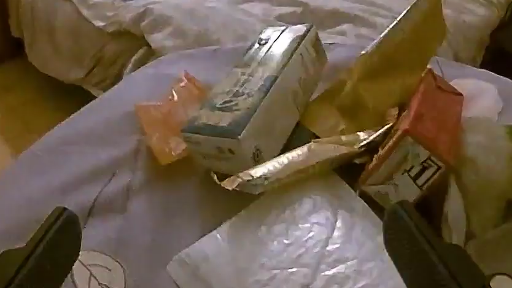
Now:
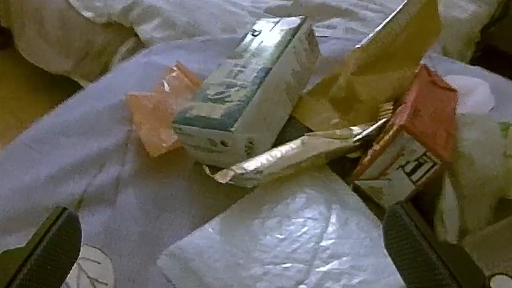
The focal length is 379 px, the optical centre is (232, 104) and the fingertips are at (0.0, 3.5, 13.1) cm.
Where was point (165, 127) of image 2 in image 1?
[175, 136]
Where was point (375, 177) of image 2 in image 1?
[381, 182]
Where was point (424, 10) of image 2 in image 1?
[428, 15]
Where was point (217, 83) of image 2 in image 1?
[225, 92]
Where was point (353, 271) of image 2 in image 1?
[358, 275]
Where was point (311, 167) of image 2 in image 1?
[317, 173]
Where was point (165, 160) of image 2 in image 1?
[174, 168]
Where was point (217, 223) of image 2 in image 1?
[224, 230]
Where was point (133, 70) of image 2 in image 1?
[142, 80]
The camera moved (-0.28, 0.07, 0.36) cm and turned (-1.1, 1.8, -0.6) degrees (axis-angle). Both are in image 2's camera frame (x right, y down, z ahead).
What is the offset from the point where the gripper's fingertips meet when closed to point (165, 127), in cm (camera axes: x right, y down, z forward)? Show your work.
Match in image 1: (175, 136)
Lens distortion: small
With the camera's turn undone = (175, 136) rotated by (1.1, -1.8, 0.6) degrees = (163, 128)
Disparity in x = 163 − 165 = -2 px, too small to triangulate
Estimated depth ≈ 25.0 cm
Right of the camera = (x − centre x) × depth ÷ focal length = (165 − 232) × 25.0 ÷ 379 = -4.4 cm
Down from the camera = (y − centre y) × depth ÷ focal length = (127 − 104) × 25.0 ÷ 379 = 1.5 cm
Offset = (right, down, depth) − fingertips = (-4.4, 1.5, 25.0) − (0.0, 3.5, 13.1) = (-4.4, -2.0, 11.9) cm
Between the fingers? no
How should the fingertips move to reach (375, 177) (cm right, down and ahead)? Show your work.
Match in image 1: (381, 182)
Lens distortion: too large to triangulate
Estimated depth ≈ 18.9 cm
Right of the camera ≈ 7.6 cm
Down from the camera ≈ 3.9 cm
Offset = (right, down, depth) − fingertips = (7.6, 3.9, 18.9) − (0.0, 3.5, 13.1) = (7.6, 0.4, 5.8) cm
Between the fingers? no
